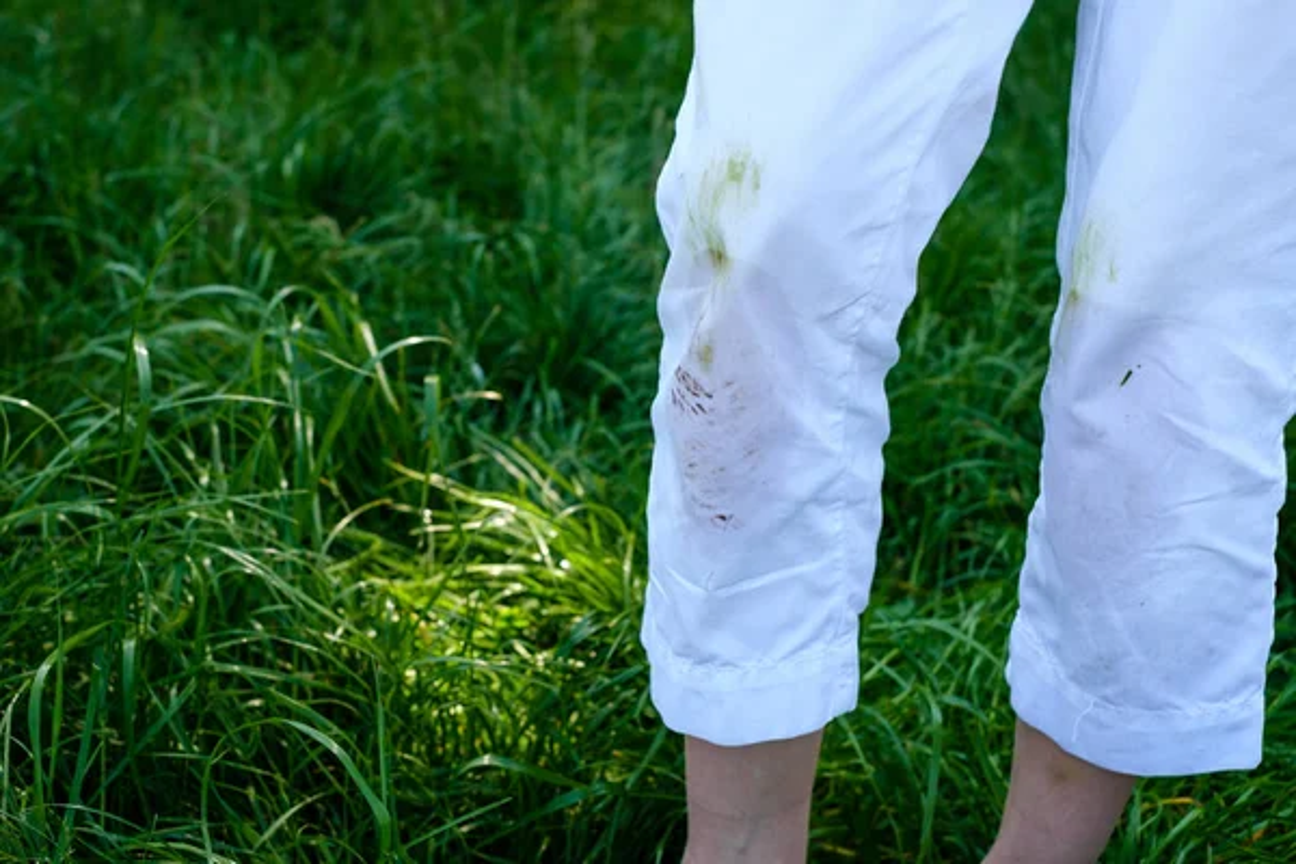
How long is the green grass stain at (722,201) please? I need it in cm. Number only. 7.8
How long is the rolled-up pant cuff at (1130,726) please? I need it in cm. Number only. 17.8
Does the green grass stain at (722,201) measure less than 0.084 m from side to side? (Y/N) Y
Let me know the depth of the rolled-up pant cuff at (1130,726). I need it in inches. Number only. 68.4
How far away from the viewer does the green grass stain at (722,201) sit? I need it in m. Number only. 1.660
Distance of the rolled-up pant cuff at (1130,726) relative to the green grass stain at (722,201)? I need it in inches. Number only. 18.0
